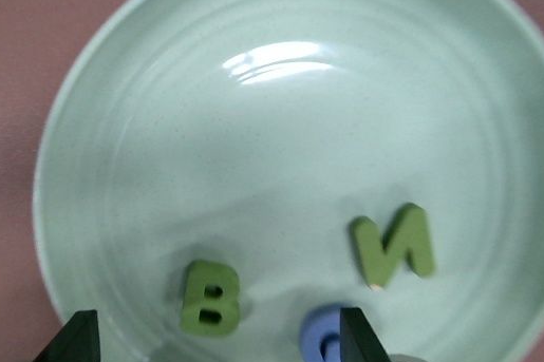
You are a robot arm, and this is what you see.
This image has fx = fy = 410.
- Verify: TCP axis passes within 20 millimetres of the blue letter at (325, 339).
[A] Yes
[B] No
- [B]
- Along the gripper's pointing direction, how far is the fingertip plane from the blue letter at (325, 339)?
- 1.1 centimetres
